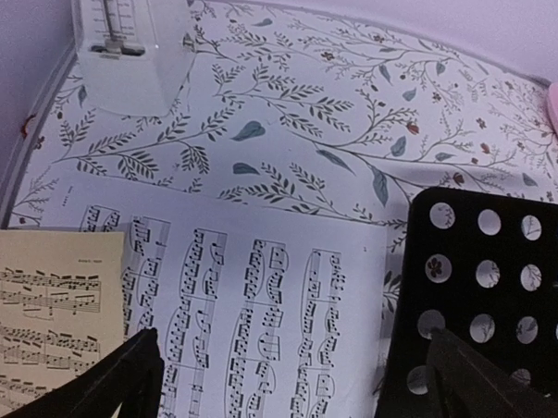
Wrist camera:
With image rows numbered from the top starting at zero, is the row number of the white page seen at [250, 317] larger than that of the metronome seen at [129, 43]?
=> Yes
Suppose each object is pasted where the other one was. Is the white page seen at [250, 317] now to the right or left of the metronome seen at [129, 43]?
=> Left
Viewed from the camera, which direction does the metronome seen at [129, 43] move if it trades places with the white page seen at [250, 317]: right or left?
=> Right
